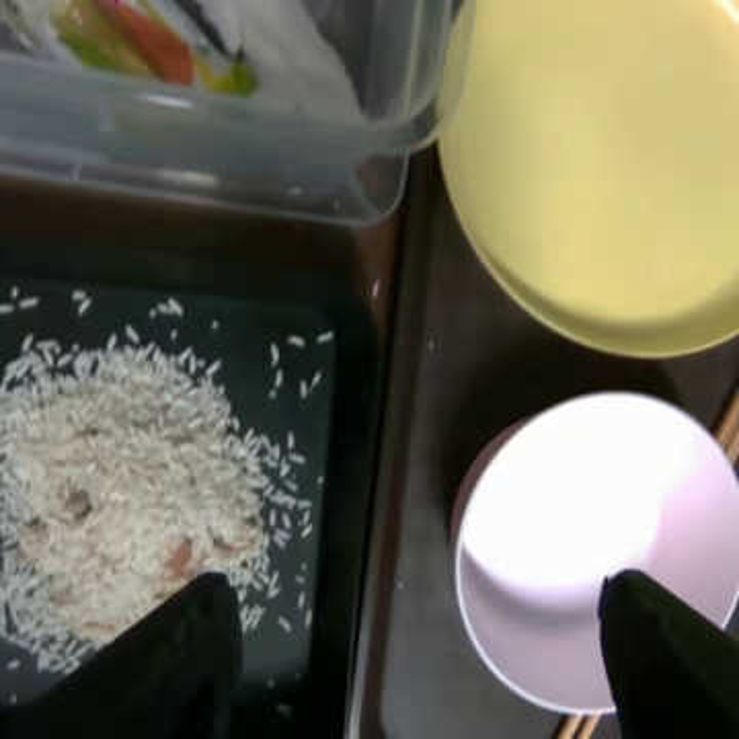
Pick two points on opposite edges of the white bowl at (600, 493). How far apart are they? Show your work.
True size ≈ 12.2 cm
Edges: (471, 637), (719, 448)
Size in pixels = √((719 - 471)² + (637 - 448)²) = 312 px
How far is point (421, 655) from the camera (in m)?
0.28
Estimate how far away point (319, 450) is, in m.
0.27
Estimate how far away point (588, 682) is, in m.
0.27
